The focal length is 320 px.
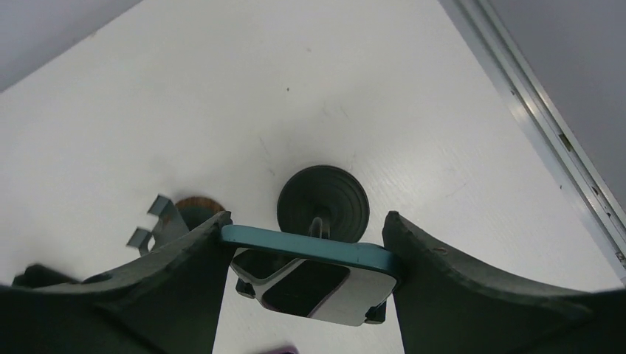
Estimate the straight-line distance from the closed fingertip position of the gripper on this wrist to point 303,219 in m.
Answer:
0.243

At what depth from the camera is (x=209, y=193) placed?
412mm

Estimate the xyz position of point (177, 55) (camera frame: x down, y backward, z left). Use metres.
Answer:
(-0.164, -0.419, 0.180)

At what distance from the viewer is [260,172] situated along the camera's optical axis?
0.409m

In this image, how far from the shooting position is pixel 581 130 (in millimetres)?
421

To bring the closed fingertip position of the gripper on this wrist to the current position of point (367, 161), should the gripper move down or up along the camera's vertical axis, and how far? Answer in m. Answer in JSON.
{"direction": "up", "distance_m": 0.040}

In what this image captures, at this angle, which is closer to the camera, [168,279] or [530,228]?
[168,279]

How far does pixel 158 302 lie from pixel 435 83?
0.401m

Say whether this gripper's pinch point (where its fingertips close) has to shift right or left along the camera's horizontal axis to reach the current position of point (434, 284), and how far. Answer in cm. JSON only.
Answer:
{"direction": "right", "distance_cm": 3.5}

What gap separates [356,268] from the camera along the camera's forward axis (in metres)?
0.115

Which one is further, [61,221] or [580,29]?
[61,221]

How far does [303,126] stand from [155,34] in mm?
235

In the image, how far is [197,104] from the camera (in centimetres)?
41.6

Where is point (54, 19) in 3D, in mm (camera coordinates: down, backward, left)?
(-213, -420, 344)

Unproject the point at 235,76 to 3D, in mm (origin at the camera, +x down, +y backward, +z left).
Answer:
(-135, -413, 102)

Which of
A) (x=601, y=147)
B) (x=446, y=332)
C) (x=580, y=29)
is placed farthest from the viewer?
(x=601, y=147)

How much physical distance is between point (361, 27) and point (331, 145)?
15.6cm

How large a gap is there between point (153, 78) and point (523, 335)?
0.471m

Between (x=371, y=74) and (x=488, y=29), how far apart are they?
17.3 centimetres

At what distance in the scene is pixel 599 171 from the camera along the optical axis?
41.7 cm

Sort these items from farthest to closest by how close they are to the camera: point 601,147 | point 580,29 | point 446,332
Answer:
1. point 601,147
2. point 580,29
3. point 446,332

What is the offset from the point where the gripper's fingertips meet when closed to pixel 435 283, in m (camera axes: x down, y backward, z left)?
(0.011, 0.062, -0.035)

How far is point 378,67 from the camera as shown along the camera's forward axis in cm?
40.2

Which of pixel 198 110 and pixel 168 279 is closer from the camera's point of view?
pixel 168 279

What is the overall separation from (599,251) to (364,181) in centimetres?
29.4

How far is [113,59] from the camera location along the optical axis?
42.5 cm

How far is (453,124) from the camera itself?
0.394m
